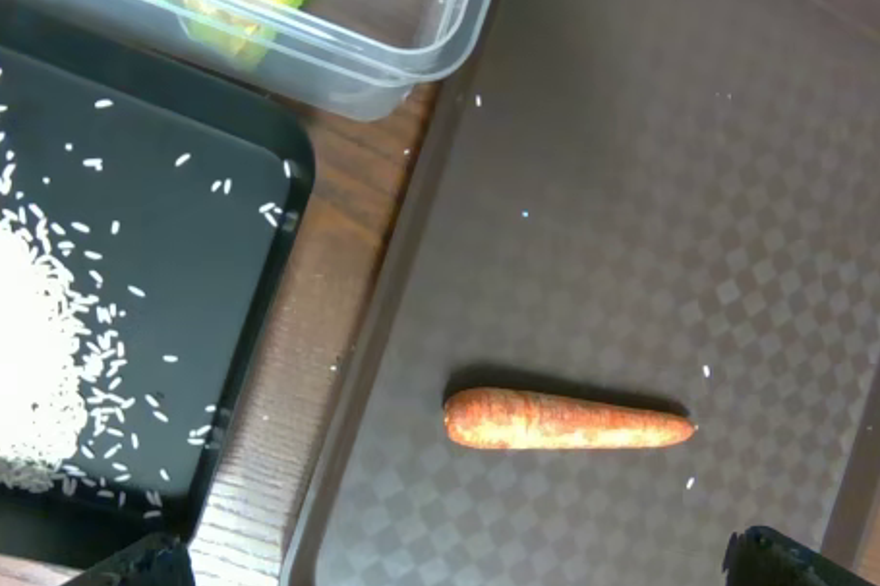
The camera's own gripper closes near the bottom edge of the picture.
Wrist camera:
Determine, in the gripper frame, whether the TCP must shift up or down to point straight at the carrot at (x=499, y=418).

Move the gripper down.

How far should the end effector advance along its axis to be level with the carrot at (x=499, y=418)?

Roughly 0.168 metres ahead of the tips.

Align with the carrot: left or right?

For the carrot, it's right.

